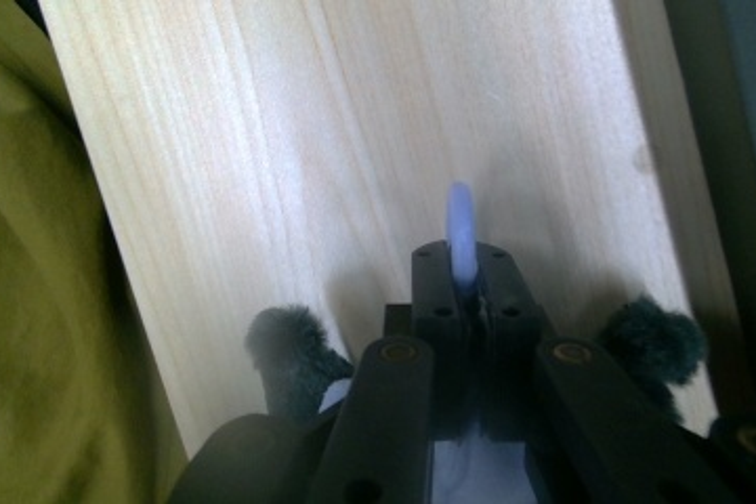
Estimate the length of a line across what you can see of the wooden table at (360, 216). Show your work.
True size ≈ 16.3 cm
Endpoints: (113, 227), (709, 201)
Size in pixels = √((709 - 113)² + (227 - 201)²) = 597 px
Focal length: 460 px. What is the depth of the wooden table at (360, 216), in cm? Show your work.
Distance from the camera = focal length · true size / size in pixels = 460 · 16.3 / 597 = 12.6 cm
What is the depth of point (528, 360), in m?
0.076
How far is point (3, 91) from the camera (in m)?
0.201
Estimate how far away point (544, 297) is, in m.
0.111
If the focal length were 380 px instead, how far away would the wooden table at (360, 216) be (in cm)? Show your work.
Distance from the camera = focal length · true size / size in pixels = 380 · 16.3 / 597 = 10.4 cm
